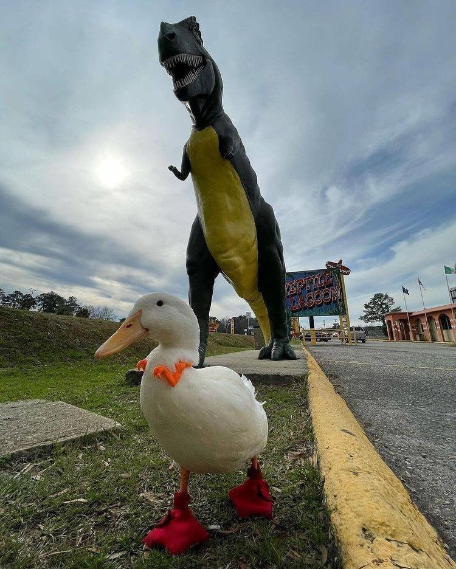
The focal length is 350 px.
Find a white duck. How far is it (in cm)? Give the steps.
Location: (193, 413)
Endpoints: (155, 292), (241, 517)
Apparent size = √((241 − 155)² + (517 − 292)²) = 241 px
Real size ≈ 45.0 cm
Depth = focal length × real size / apparent size = 350 × 45.0 / 241 = 65.4 cm
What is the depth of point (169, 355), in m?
0.661
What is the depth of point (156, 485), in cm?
76.1
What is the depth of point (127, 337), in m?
0.695
